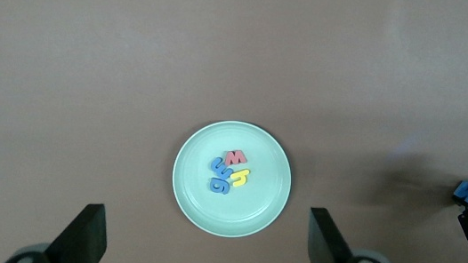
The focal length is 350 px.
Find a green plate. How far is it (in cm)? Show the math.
Pixel: (239, 212)
Endpoints: (173, 179), (290, 179)
Size in pixels = 290 − 173 = 117 px
Real size ≈ 19.9 cm
Distance from the camera = focal length × real size ÷ size in pixels = 350 × 19.9 ÷ 117 = 59.5 cm
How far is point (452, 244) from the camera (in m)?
0.609
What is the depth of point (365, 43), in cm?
59.5
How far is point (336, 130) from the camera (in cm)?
60.2
